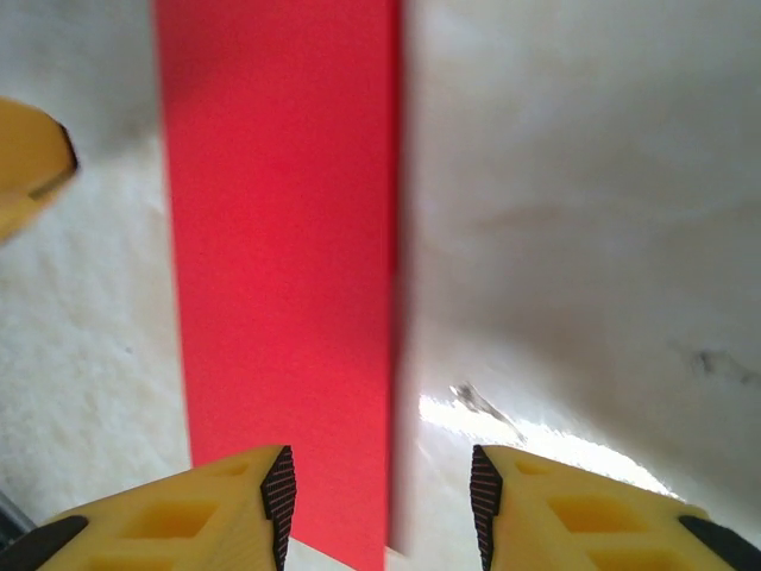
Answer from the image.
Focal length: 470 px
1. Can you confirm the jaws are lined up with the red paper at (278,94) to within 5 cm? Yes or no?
no
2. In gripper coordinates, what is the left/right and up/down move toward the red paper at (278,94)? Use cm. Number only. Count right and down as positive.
[-3.1, -6.5]
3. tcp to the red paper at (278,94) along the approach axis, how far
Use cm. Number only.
8.3
